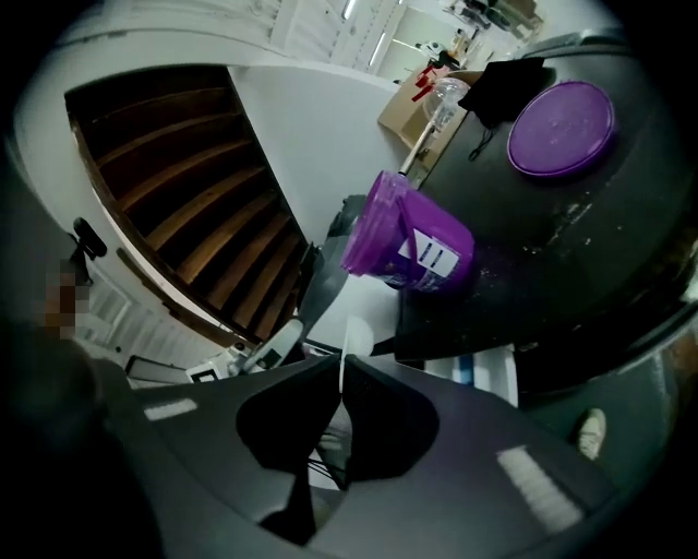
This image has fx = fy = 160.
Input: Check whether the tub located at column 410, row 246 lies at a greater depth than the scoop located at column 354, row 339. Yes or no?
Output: Yes
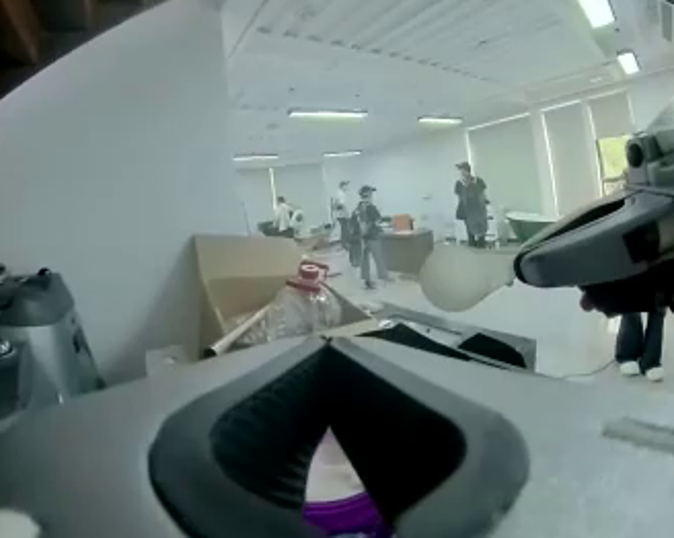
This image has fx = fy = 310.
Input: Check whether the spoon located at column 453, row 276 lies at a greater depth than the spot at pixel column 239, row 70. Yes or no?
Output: No
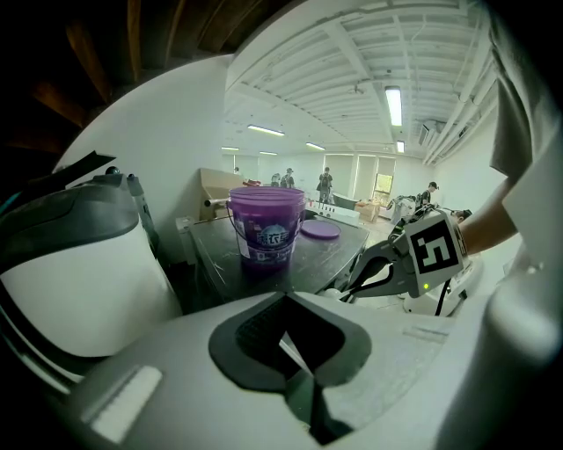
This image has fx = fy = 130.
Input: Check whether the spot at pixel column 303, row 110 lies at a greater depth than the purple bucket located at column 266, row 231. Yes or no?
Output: Yes
